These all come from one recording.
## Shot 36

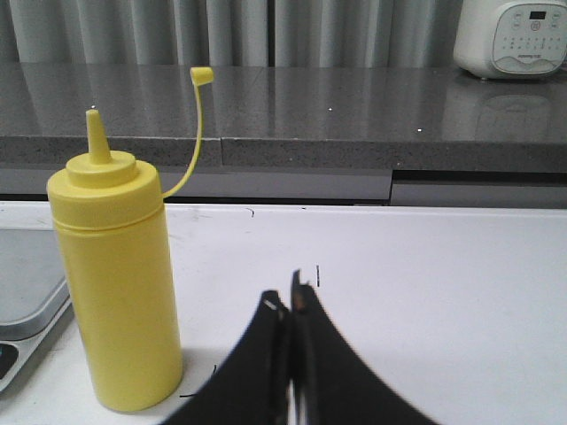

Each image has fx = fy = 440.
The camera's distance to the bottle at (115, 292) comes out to 0.257 metres.
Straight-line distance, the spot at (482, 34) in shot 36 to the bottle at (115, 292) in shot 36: 0.892 metres.
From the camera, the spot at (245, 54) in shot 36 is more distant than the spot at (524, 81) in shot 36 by 0.218 metres.
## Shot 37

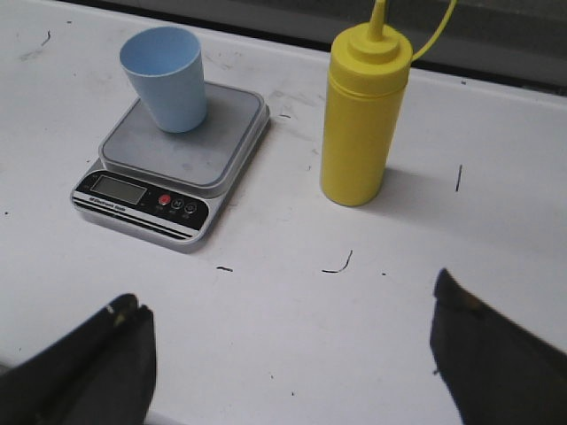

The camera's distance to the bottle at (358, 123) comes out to 0.351 metres.
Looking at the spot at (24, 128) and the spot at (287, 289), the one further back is the spot at (24, 128).
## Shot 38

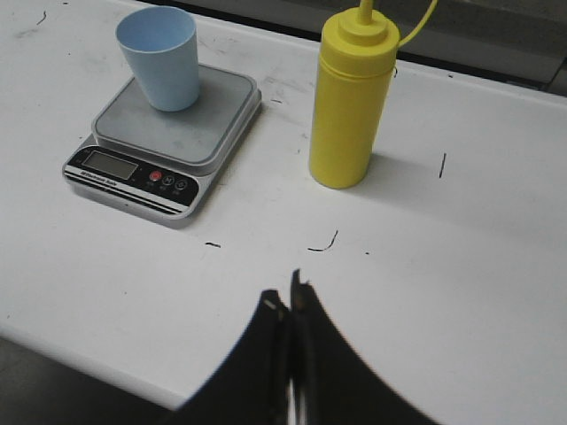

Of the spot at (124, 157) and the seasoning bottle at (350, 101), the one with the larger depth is the spot at (124, 157).
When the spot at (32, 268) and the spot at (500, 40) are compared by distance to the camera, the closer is the spot at (32, 268).
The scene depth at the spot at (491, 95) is 0.548 metres.
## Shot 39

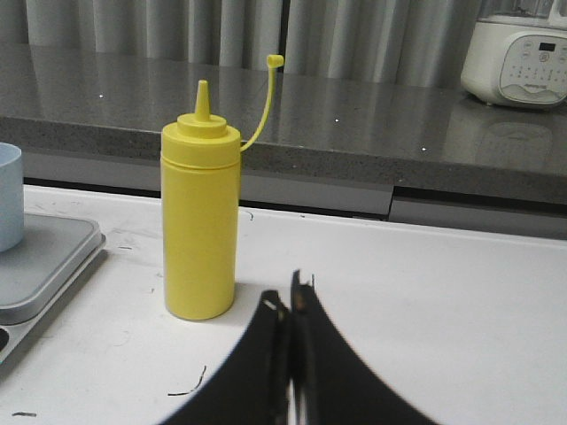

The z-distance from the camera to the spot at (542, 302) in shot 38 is 0.388 metres.
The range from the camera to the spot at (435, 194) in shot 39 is 0.588 metres.
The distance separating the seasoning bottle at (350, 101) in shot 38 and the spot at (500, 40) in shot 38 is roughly 0.279 metres.
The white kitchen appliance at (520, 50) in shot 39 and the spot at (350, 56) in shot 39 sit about 0.400 metres from each other.
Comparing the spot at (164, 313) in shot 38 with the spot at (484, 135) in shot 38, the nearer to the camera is the spot at (164, 313) in shot 38.
